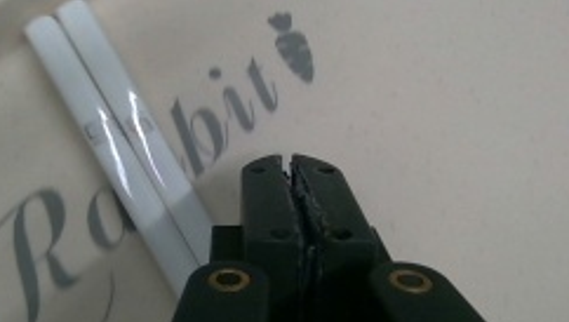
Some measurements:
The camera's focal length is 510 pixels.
What's the depth to the spot at pixel (41,92)? I need it in centimetres.
11.5
Kindly provide the distance between the spot at pixel (43,168) and the spot at pixel (41,92). I need it in centimetres.
1.9
Check which of the spot at pixel (57,290) and the spot at pixel (156,38) is farther from the camera.
spot at pixel (156,38)
Verify: the spot at pixel (43,168) has smaller depth from the camera than the spot at pixel (492,5). (yes/no)
Yes.
distance from camera to the spot at pixel (546,168)? I need it in centimetres.
13.7
How far from the camera would you say the spot at pixel (99,139) is? I need it in centimetres.
11.5
